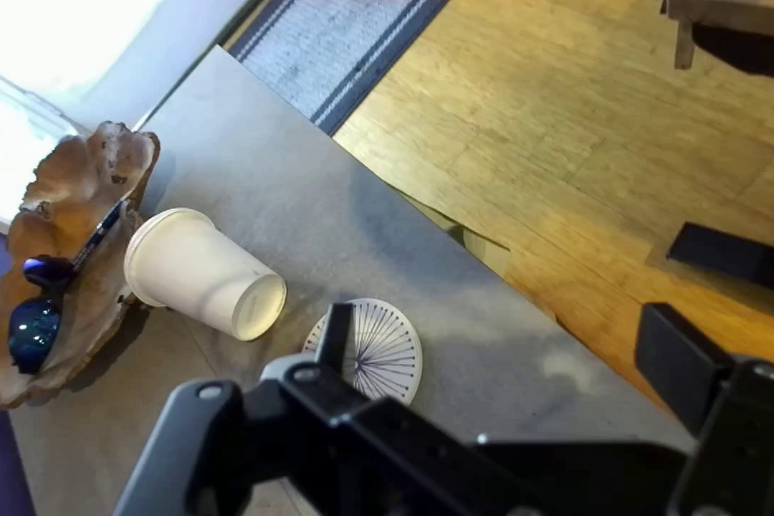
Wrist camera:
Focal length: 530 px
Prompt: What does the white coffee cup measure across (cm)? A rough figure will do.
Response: 7 centimeters

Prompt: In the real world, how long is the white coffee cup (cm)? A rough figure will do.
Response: 13 centimeters

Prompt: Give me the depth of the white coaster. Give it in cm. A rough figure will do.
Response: 38 centimeters

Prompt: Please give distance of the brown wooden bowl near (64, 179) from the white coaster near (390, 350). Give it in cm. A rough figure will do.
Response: 47 centimeters

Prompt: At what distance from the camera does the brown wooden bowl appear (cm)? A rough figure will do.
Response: 61 centimeters

